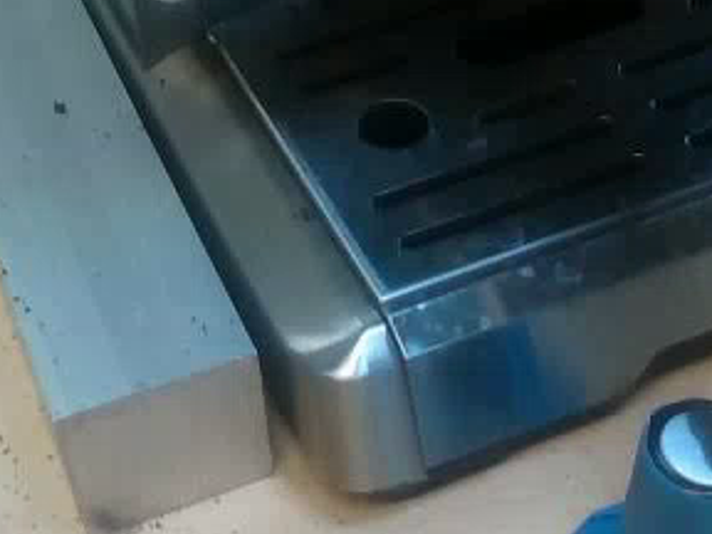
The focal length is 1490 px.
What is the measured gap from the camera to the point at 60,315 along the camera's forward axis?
36.2 centimetres

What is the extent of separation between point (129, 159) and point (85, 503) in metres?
0.093

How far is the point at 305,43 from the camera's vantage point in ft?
1.388

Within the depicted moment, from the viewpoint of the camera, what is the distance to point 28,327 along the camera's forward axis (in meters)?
0.360

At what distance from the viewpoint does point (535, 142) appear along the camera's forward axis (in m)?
0.393

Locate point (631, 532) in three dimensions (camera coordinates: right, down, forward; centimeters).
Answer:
(5.9, 5.7, 33.2)

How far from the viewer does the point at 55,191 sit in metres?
0.391

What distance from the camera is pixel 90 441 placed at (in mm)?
352

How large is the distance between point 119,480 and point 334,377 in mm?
61

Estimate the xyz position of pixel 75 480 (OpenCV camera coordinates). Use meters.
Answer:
(-0.068, 0.052, 0.360)

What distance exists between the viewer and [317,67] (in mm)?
416

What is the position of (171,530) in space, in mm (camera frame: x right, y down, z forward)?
(-47, 67, 378)

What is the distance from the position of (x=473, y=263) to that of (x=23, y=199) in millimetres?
119

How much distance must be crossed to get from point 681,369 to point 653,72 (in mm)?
79

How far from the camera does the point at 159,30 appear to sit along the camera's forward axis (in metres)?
0.418

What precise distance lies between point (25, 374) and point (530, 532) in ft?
0.478

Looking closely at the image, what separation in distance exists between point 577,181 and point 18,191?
0.474 ft

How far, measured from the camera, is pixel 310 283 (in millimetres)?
364
